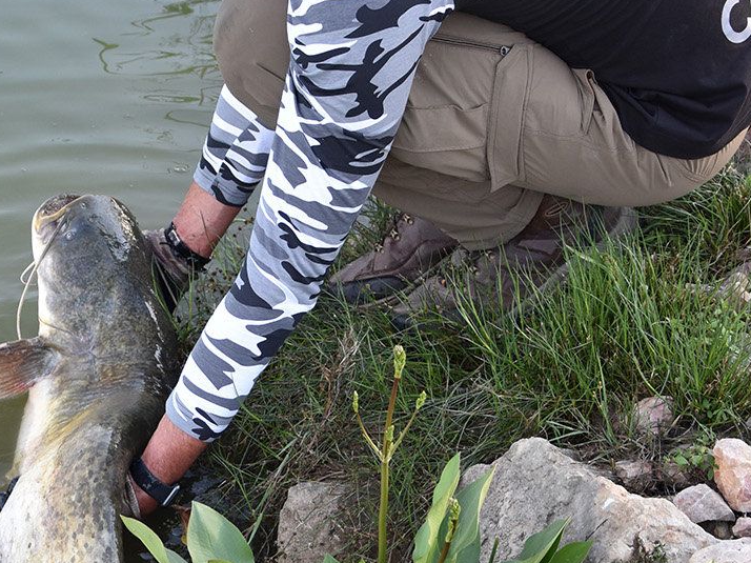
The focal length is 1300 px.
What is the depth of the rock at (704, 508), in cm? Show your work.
Edge pixels: (690, 485), (729, 524)
Physical size ≈ 12.0 cm
Size in pixels = √((729 − 690)² + (524 − 485)²) = 55 px
Distance from the camera = focal length × physical size / size in pixels = 1300 × 12.0 / 55 = 283.6 cm
